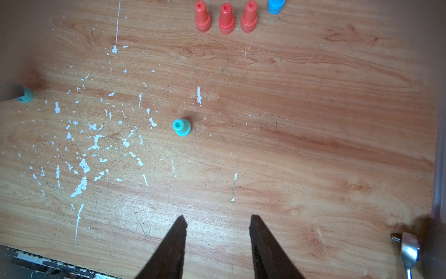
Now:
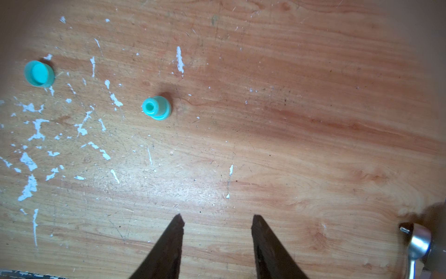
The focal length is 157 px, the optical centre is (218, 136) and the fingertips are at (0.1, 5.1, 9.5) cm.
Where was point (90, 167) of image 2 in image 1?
[128, 171]
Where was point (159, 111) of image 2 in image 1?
[183, 129]
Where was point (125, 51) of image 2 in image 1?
[162, 89]
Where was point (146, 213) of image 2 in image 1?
[165, 212]
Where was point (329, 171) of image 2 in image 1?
[317, 180]
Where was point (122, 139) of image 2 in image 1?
[153, 150]
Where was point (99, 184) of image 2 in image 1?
[132, 186]
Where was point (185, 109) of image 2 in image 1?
[201, 129]
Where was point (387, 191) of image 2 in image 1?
[373, 201]
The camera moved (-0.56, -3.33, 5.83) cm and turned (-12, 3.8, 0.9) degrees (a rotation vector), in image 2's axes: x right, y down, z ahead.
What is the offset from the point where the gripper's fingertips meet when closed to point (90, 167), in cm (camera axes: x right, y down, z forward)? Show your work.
Match in image 1: (128, 171)
Lens distortion: small
Without the rotation = (128, 171) rotated by (12, -3.8, -0.9) degrees = (116, 140)
Disparity in y = 140 − 167 = -27 px
Pixels from centre = 140 − 136 = 4 px
Depth = (focal length × move down − pixels from centre × move ahead) ÷ disparity = (157 × (-3.33) − 4 × 5.83) ÷ (-27) = (-522.81 − 23.32) ÷ (-27) = -546.13 ÷ (-27) = 20.2 cm
Right of the camera ≈ -16.5 cm
Down from the camera ≈ 3.8 cm
Offset = (right, down, depth) − fingertips = (-16.5, 3.8, 20.2) − (0.1, 5.1, 9.5) = (-16.6, -1.3, 10.7) cm
If I closed now, would that point be between the fingertips? no
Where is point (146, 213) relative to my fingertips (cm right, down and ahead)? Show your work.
Match in image 1: (165, 212)
Lens distortion: small
Without the rotation = (165, 212) rotated by (12, -3.8, -0.9) degrees = (158, 177)
Disparity in y = 177 − 213 = -36 px
Pixels from centre = 177 − 136 = 41 px
Depth = (focal length × move down − pixels from centre × move ahead) ÷ disparity = (157 × (-3.33) − 41 × 5.83) ÷ (-36) = (-522.81 − 239.03) ÷ (-36) = -761.84 ÷ (-36) = 21.2 cm
Right of the camera ≈ -9.8 cm
Down from the camera ≈ 9.8 cm
Offset = (right, down, depth) − fingertips = (-9.8, 9.8, 21.2) − (0.1, 5.1, 9.5) = (-9.9, 4.7, 11.7) cm
If I closed now, would that point be between the fingertips? no
